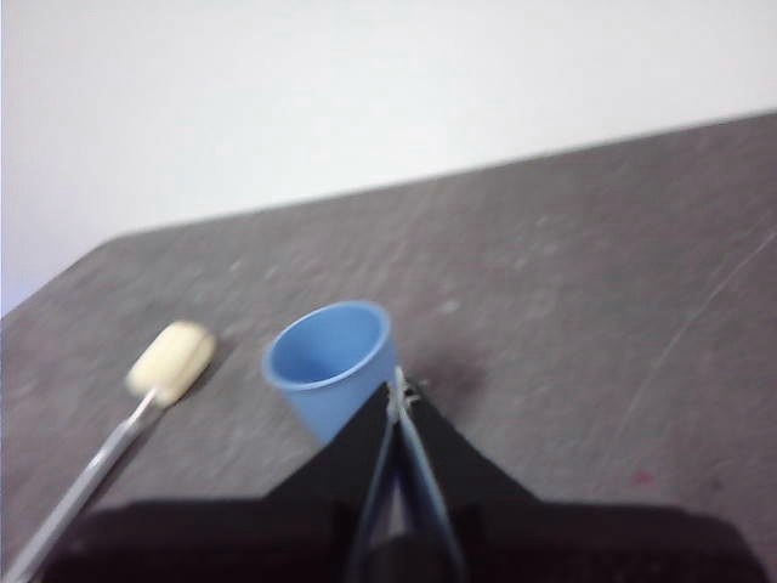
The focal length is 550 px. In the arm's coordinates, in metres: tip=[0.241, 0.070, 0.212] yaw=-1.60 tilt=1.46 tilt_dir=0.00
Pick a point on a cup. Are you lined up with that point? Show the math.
Cup: pixel (329, 362)
Where the gripper would land if lowered vertically: below the image
Error right in the image ≈ -0.084 m
Error up in the image ≈ 0.218 m
Image right, in the arm's axes = (cos(yaw), sin(yaw)) = (cos(-1.60), sin(-1.60)) = (-0.029, -1.000)
Image up, in the arm's axes = (-sin(yaw), cos(yaw)) = (1.000, -0.029)
Move = error right · image right + error up · image up = -0.084 · (-0.029, -1.000) + 0.218 · (1.000, -0.029) = (0.220, 0.078) m
New position = tip + move = (0.241, 0.070) + (0.220, 0.078) = (0.461, 0.148) m
Distance to move = √(0.220² + 0.078²) = 0.233 m
Lined up (within 0.02 m)? 0.233 ≥ 0.02, so no
